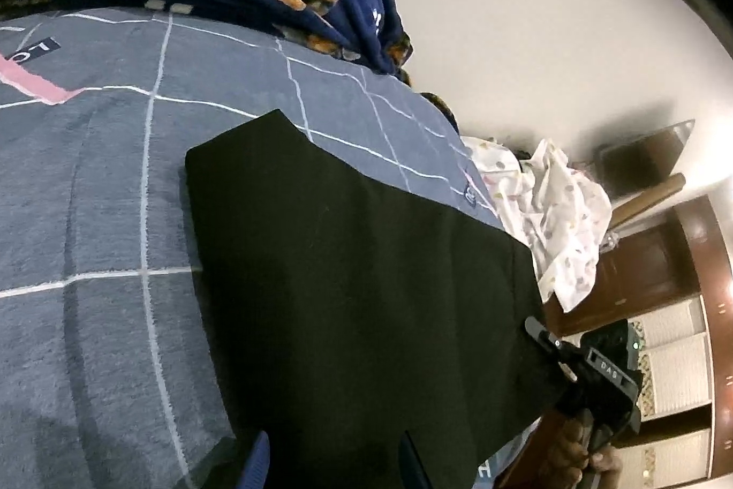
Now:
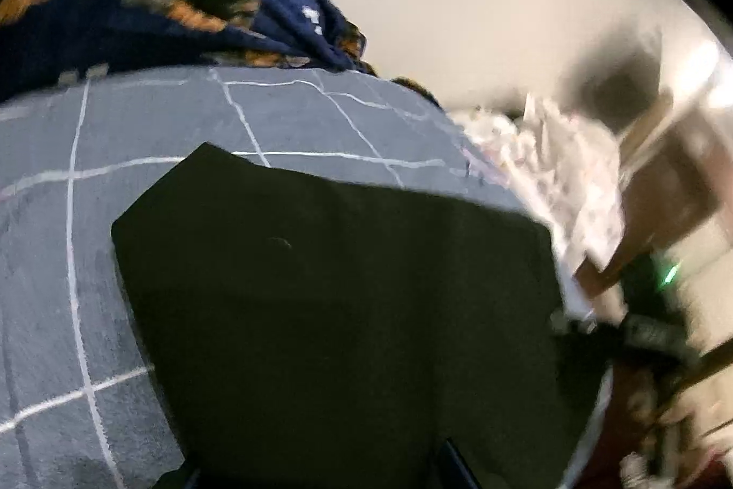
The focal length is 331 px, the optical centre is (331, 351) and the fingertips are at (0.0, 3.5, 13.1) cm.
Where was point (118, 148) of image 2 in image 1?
[196, 86]
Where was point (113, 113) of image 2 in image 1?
[194, 53]
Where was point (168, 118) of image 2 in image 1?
[240, 73]
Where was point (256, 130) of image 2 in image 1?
[307, 108]
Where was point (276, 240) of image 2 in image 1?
[318, 209]
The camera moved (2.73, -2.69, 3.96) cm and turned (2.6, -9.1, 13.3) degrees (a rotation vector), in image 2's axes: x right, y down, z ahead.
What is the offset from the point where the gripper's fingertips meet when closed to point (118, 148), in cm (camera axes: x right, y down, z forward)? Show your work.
Match in image 1: (196, 86)
Lens distortion: large, but it mostly cancels out here
Corrected for the turn = (196, 86) rotated by (-2.6, 9.1, -13.3) degrees = (207, 153)
Shift in x = 207 - 118 = 89 px
Pixels from centre = 207 - 331 = -124 px
Depth = (focal length · move right - pixels from centre · move ahead) / shift = (331 · 2.73 - (-124) · 3.96) / 89 = (903.63 - (-491.04)) / 89 = 1394.67 / 89 = 15.7 cm
Right of the camera ≈ -14.4 cm
Down from the camera ≈ -13.7 cm
Offset = (right, down, depth) - fingertips = (-14.4, -13.7, 15.7) - (0.0, 3.5, 13.1) = (-14.4, -17.2, 2.6) cm
Between the fingers? no
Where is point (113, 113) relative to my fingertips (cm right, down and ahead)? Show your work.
Match in image 1: (194, 53)
Lens distortion: large, but it mostly cancels out here
Corrected for the turn = (194, 53) rotated by (-2.6, 9.1, -13.3) degrees = (200, 126)
Shift in x = 200 - 113 = 87 px
Pixels from centre = 200 - 331 = -131 px
Depth = (focal length · move right - pixels from centre · move ahead) / shift = (331 · 2.73 - (-131) · 3.96) / 87 = (903.63 - (-518.76)) / 87 = 1422.39 / 87 = 16.3 cm
Right of the camera ≈ -16.8 cm
Down from the camera ≈ -18.4 cm
Offset = (right, down, depth) - fingertips = (-16.8, -18.4, 16.3) - (0.0, 3.5, 13.1) = (-16.8, -21.9, 3.2) cm
Between the fingers? no
